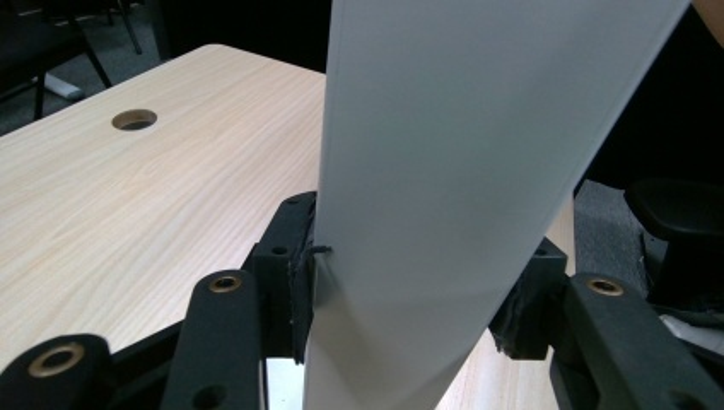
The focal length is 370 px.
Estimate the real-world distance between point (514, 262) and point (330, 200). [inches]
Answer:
Roughly 1.6 inches.
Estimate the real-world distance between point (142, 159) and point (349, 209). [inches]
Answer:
Roughly 15.7 inches.
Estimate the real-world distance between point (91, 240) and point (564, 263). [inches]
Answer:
Roughly 14.3 inches.
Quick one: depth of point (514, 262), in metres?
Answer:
Somewhere near 0.076 metres.
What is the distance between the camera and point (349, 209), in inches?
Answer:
Approximately 3.0 inches.
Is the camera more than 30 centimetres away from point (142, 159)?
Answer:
yes
